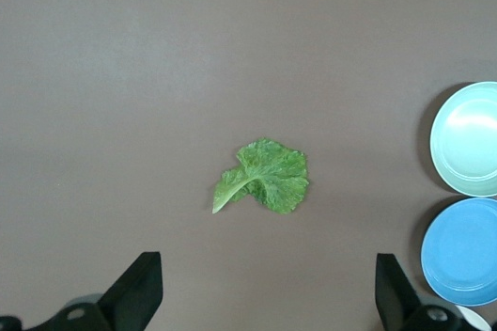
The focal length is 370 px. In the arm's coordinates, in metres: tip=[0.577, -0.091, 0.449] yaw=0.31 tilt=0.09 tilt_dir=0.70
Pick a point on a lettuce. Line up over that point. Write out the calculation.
Lettuce: at (271, 174)
Spot straight below the gripper: (264, 159)
Gap right in the picture ≈ 0.010 m
Gap up in the picture ≈ -0.025 m
Picture right, in the arm's axes = (cos(yaw), sin(yaw)) = (cos(0.31), sin(0.31)) = (0.952, 0.305)
Picture up, in the arm's axes = (-sin(yaw), cos(yaw)) = (-0.305, 0.952)
Move = gap right · picture right + gap up · picture up = 0.010 · (0.952, 0.305) + (-0.025) · (-0.305, 0.952) = (0.017, -0.021) m
Target = tip + move = (0.577, -0.091) + (0.017, -0.021) = (0.594, -0.112) m
Length of the move = √(0.017² + (-0.021)²) = 0.027 m
Lined up to begin with (within 0.02 m)? 0.027 ≥ 0.02, so no
